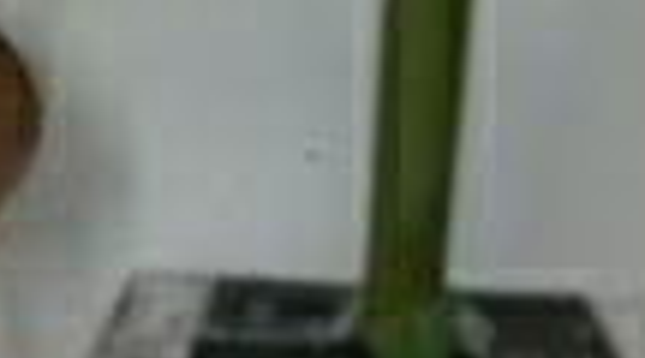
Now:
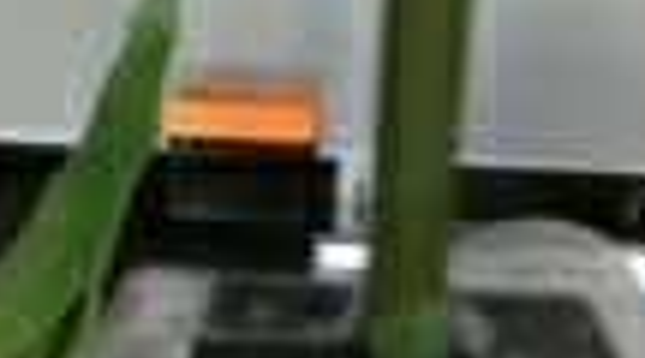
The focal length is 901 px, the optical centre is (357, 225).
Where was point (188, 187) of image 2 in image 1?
out of view
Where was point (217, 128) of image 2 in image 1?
out of view
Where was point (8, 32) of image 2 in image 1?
out of view
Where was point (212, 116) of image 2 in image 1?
out of view
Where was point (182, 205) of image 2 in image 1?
out of view
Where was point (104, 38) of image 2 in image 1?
out of view
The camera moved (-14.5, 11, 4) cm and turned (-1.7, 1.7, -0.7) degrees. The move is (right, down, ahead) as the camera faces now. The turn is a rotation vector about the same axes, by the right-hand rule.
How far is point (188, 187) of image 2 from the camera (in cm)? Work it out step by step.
Match in image 1: out of view, so can't triangulate
Depth: about 36.1 cm
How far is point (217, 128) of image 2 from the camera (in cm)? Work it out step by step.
Match in image 1: out of view, so can't triangulate
Depth: about 35.0 cm
